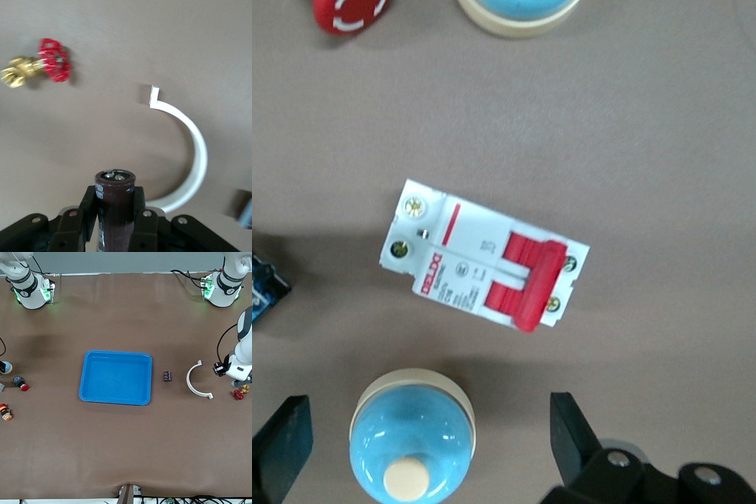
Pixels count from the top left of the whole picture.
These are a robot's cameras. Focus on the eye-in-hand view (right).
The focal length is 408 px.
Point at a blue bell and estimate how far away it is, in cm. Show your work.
Pixel: (410, 442)
Opposite edges: (348, 435), (475, 435)
Span in the image = 475 - 348 = 127 px
Real span ≈ 5.9 cm
Distance = focal length × real span / span in the image = 408 × 5.9 / 127 = 19.0 cm
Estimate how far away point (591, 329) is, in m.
0.208
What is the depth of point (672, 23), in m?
0.187
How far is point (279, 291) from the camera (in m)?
0.191
